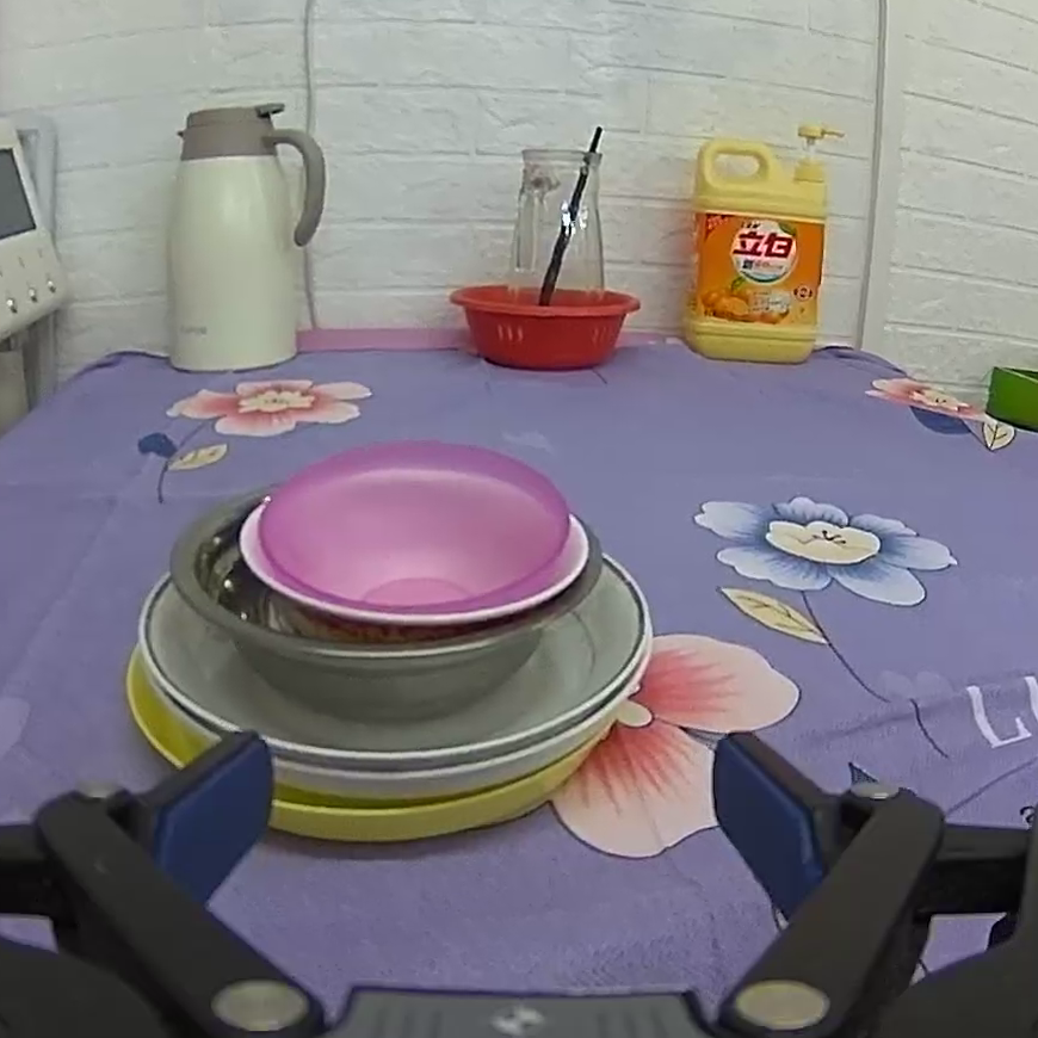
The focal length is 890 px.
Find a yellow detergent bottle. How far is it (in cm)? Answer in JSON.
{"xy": [759, 224], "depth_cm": 86.7}
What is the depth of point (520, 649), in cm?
26.4
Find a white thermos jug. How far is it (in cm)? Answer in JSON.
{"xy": [235, 246], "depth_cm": 77.1}
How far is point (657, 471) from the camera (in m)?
0.564
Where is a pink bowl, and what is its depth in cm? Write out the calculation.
Position in the image: (388, 526)
Opposite edges: (251, 529), (569, 529)
Size in the image = 569 - 251 = 318 px
True size ≈ 10.5 cm
Distance = focal length × true size / size in the image = 890 × 10.5 / 318 = 29.4 cm
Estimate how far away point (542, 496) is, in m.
0.313
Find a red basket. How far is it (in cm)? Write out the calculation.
Position in the image: (513, 332)
Opposite edges: (467, 323), (620, 333)
Size in the image = √((620 - 467)² + (333 - 323)²) = 153 px
True size ≈ 14.5 cm
Distance = focal length × true size / size in the image = 890 × 14.5 / 153 = 84.3 cm
